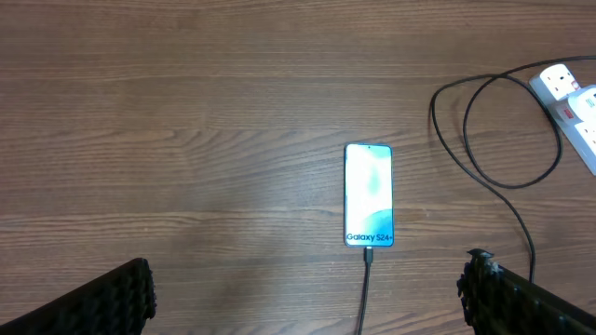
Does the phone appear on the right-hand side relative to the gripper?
yes

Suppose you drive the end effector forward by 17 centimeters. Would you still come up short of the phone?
yes

